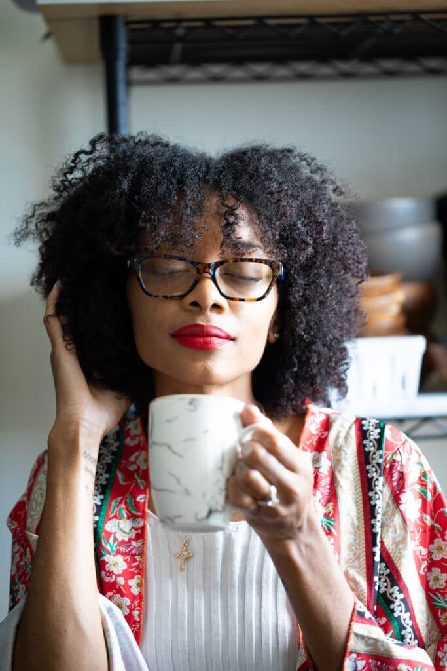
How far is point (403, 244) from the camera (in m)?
1.238
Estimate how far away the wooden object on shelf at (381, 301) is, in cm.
118.0
